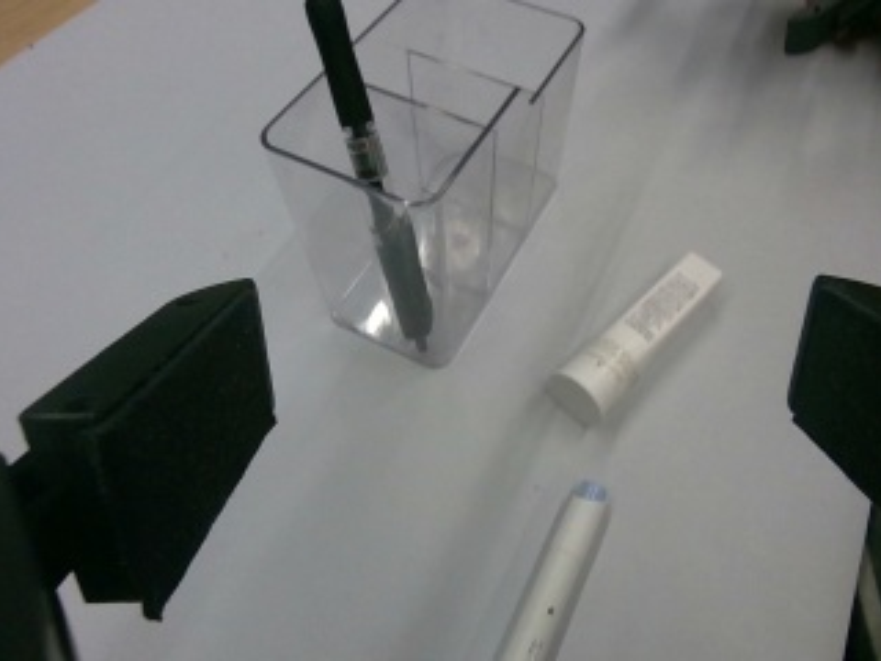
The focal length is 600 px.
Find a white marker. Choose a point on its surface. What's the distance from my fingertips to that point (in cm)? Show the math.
Where the fingertips would meet: pixel (544, 364), depth ≈ 11.2 cm
White marker: pixel (543, 610), depth ≈ 19.6 cm
Forward = object depth − fingertip depth = 19.6 − 11.2 = 8.4 cm
Right of the fingertips ≈ 0.8 cm
Down from the fingertips ≈ 8.6 cm
Total distance = √(forward² + right² + down²) = √(8.4² + 0.8² + 8.6²) = 12.0 cm
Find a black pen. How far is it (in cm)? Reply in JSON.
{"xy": [395, 235], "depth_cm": 18.4}
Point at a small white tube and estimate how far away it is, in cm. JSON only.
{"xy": [598, 378], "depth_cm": 22.6}
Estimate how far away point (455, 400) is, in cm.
24.9
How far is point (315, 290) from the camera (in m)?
0.278
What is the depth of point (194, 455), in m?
0.074
